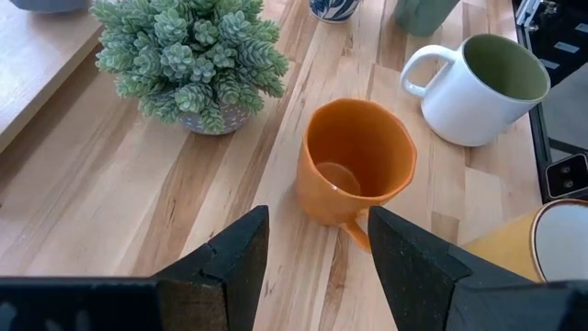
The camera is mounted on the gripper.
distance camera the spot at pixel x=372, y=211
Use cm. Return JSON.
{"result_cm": 10.4}
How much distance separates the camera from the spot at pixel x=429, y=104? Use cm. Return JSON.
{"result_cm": 35.5}
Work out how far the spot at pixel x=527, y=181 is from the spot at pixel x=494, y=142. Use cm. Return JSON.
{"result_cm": 5.9}
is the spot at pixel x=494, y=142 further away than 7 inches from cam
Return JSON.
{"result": true}
